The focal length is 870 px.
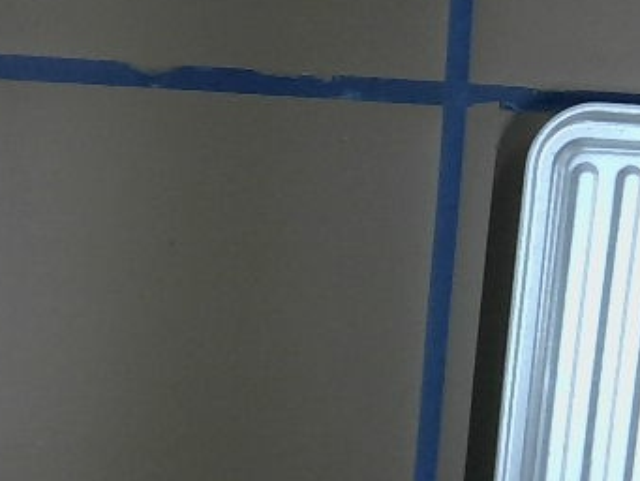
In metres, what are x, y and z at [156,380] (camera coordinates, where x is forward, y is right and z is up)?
(0.377, -0.069, -0.059)

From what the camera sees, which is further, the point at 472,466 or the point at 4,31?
the point at 472,466

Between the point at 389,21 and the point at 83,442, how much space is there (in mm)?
219

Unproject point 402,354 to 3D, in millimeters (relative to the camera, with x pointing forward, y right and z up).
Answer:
(379, 36, -49)

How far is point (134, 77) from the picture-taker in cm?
35.4

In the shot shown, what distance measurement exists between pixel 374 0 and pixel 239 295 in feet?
0.441

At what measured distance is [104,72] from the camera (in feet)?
1.159

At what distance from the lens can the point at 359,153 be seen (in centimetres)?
36.3

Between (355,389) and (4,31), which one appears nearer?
(4,31)

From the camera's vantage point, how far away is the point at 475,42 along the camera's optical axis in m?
0.356

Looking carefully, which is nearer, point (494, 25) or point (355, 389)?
point (494, 25)

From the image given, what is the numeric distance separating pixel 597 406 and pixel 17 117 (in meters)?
0.275

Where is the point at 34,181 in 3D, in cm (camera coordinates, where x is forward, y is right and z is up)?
(36.1, -11.6, 2.4)

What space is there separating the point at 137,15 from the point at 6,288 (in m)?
0.124

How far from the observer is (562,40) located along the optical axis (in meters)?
0.357

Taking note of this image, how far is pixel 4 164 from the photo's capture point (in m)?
0.359

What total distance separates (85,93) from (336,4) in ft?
0.352

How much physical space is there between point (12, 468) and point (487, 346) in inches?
8.26

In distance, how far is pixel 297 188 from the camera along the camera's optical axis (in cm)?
36.5

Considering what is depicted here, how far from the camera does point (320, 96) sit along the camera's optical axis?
1.174ft

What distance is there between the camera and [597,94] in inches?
14.24
